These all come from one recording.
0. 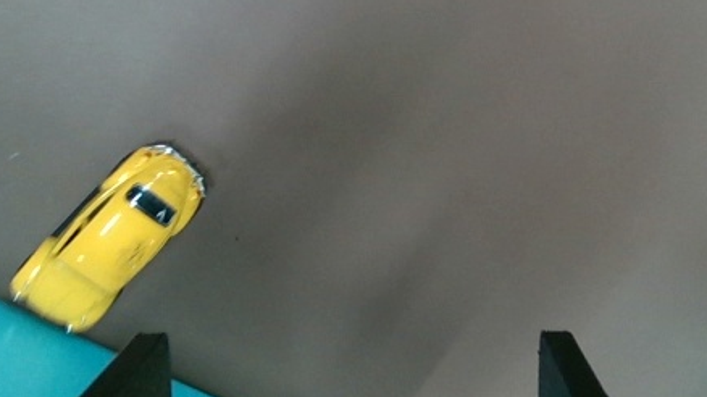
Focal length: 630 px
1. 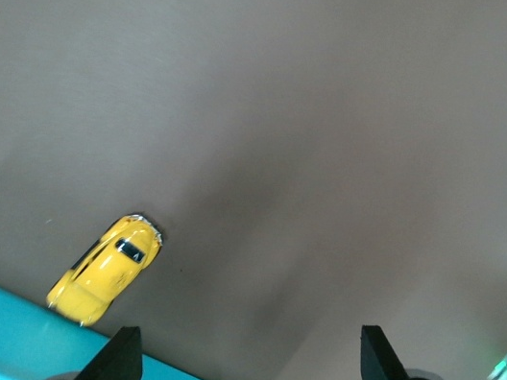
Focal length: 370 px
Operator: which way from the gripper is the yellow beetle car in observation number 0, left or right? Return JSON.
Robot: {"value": "left"}
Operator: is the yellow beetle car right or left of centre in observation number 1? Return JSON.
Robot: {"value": "left"}
